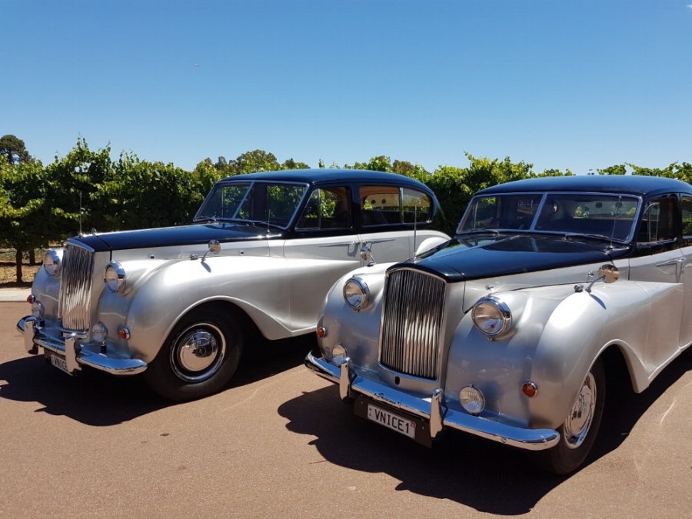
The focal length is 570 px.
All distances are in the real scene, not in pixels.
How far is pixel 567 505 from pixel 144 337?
324 centimetres

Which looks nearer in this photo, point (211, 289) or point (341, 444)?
point (341, 444)

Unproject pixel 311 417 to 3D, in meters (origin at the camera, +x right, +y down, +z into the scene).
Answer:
(-0.28, 1.28, 4.64)

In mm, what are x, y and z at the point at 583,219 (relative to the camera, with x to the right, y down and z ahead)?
(1985, -334, 4777)

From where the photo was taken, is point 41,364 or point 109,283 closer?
point 109,283

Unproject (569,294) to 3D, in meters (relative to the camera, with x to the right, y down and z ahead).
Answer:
(1.45, 0.22, 3.72)

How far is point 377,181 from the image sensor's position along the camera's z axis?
22.7 feet

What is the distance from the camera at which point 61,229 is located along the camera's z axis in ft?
39.6

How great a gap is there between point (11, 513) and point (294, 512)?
159 cm

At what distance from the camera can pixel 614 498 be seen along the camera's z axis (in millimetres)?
3332

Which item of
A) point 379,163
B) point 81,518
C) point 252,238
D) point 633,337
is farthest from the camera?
point 379,163

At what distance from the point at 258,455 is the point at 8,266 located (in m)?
14.5

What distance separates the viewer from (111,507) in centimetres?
327

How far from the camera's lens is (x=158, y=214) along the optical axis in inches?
464

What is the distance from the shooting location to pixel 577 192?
16.3 ft

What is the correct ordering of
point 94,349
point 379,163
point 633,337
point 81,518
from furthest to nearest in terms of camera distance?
point 379,163, point 94,349, point 633,337, point 81,518

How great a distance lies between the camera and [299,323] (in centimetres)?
574

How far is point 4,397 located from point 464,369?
13.5ft

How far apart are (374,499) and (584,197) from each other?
3.12m

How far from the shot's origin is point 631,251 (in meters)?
4.53

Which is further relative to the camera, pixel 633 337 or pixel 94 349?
pixel 94 349

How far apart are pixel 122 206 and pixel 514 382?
1063 cm

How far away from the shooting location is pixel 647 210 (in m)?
4.79
